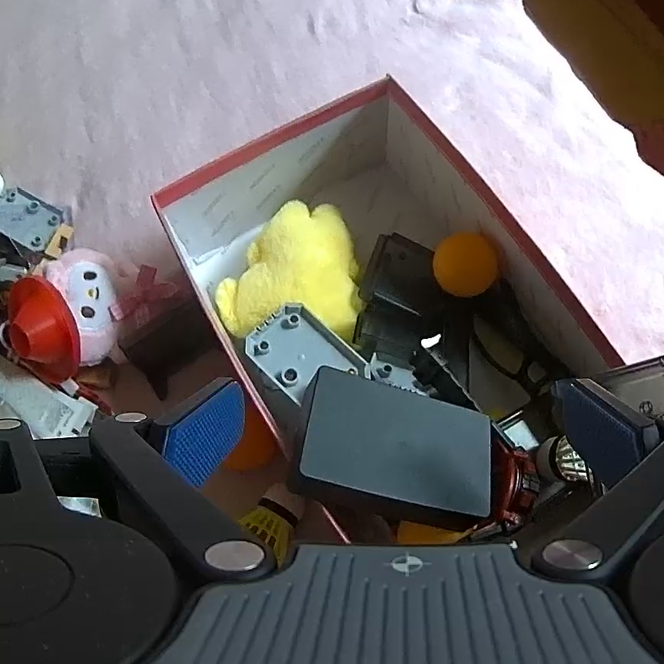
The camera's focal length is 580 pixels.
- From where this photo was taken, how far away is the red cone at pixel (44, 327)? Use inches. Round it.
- 11 inches
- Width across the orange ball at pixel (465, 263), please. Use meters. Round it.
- 0.04 meters
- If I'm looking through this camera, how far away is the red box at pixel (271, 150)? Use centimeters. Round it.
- 34 centimeters
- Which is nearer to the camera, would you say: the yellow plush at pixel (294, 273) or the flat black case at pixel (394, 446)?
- the flat black case
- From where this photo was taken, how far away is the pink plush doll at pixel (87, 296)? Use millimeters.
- 312 millimeters
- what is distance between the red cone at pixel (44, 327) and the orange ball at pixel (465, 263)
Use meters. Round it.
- 0.26 meters
